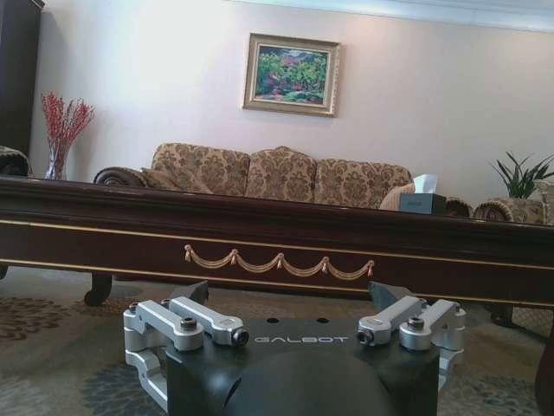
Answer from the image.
Would you say the spot at (494,176) is behind the table near (277,234), depth-wise, from the camera's view?
a. Yes b. No

a

Could you check which is nearer to the camera, the spot at (394,160) or the spot at (151,204)?
a. the spot at (394,160) b. the spot at (151,204)

b

Report the depth value at the spot at (201,176).
a. 4.5 m b. 2.6 m

b

What is the distance between the camera and the spot at (412,113)?
a. 0.9 m b. 1.3 m c. 2.9 m d. 2.0 m

c

